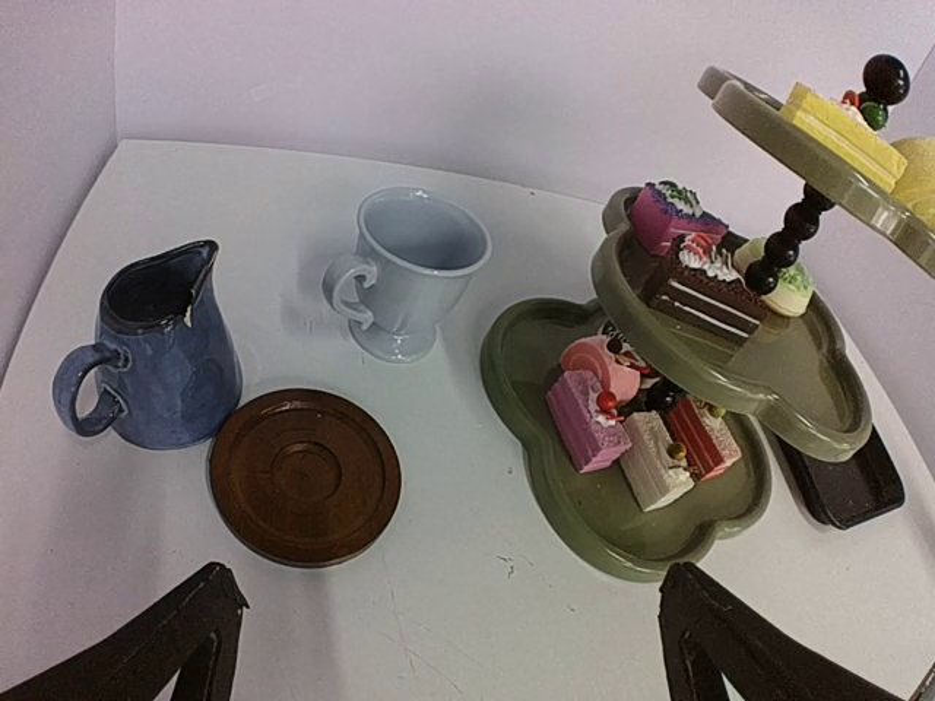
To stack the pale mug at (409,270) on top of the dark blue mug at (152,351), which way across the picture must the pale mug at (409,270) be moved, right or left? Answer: left
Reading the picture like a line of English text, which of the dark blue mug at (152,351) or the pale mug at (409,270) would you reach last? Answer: the pale mug
